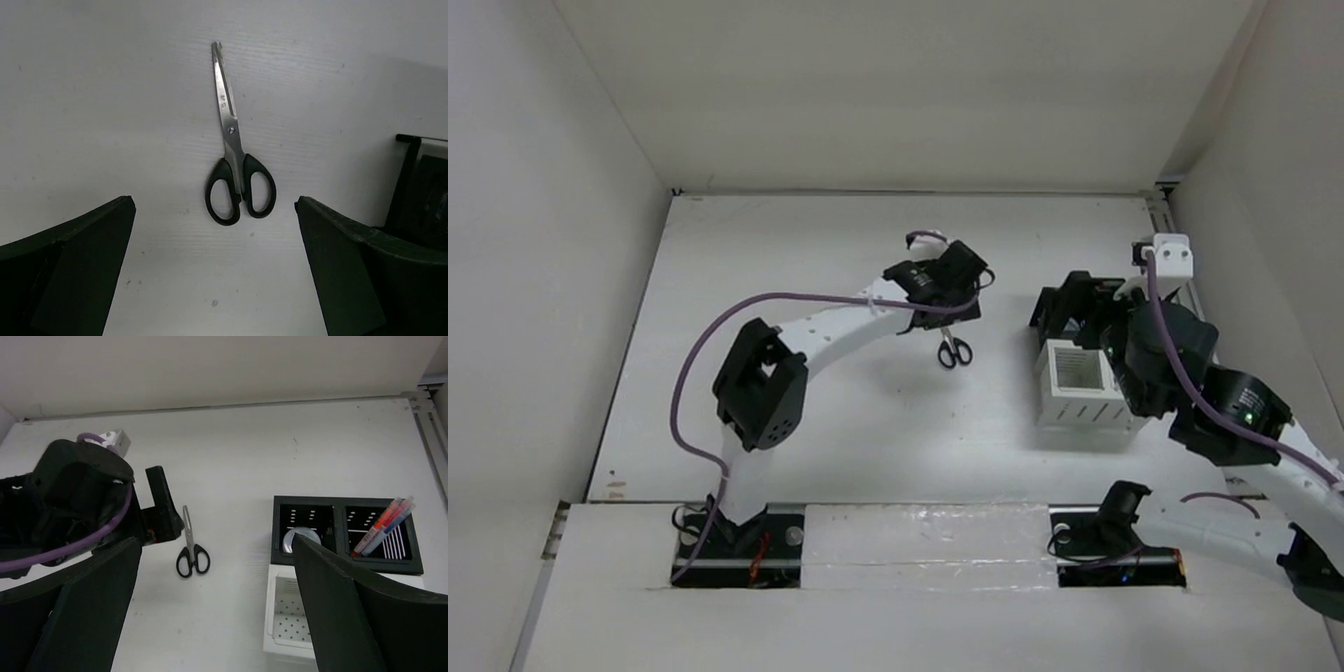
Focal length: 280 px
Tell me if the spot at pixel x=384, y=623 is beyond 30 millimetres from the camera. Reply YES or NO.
YES

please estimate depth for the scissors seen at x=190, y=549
The scissors seen at x=190, y=549 sits about 537 millimetres away.

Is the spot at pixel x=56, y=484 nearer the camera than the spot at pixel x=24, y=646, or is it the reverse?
I'd say the spot at pixel x=24, y=646.

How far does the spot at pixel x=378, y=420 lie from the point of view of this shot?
Its depth is about 623 millimetres.

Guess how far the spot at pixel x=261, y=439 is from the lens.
Looks like 650 millimetres.

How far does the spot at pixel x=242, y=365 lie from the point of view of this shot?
Roughly 635 millimetres.

